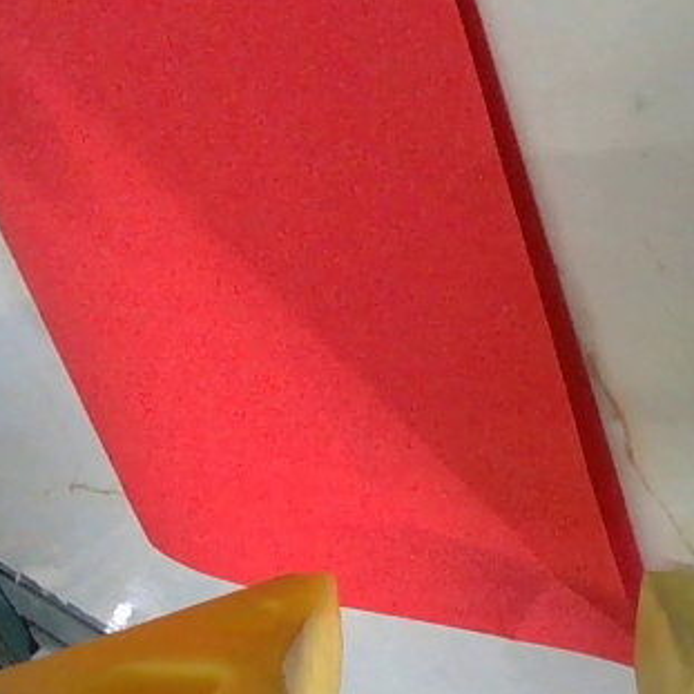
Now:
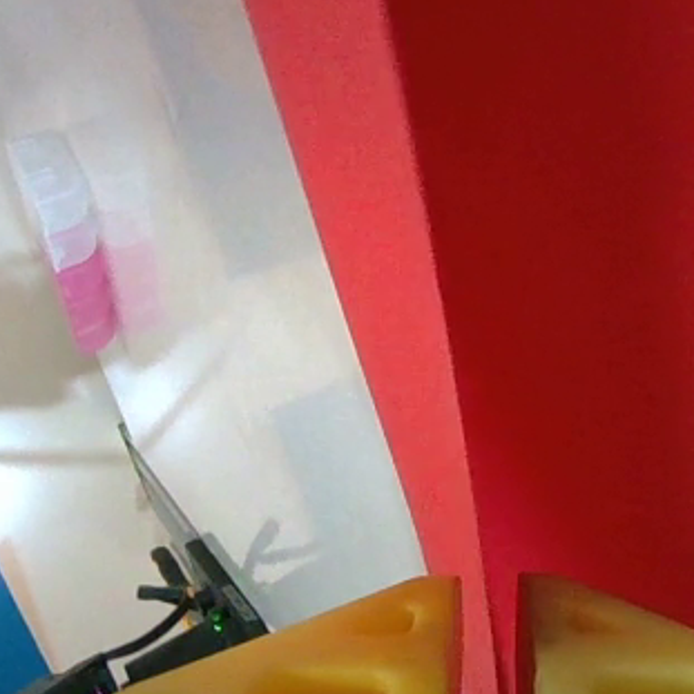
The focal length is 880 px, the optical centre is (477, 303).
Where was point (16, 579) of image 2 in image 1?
out of view
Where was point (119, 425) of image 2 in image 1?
out of view
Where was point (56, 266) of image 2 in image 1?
out of view
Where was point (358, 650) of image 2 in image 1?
on the gripper
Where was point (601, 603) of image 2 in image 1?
on the gripper
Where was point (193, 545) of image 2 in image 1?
out of view
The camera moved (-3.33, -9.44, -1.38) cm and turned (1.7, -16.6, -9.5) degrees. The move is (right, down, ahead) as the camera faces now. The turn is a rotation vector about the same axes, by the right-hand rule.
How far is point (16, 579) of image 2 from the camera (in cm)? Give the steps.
Same point in image 1: out of view, so can't triangulate
Estimated depth ≈ 70.5 cm
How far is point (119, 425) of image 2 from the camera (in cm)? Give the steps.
Same point in image 1: out of view, so can't triangulate
Estimated depth ≈ 73.0 cm
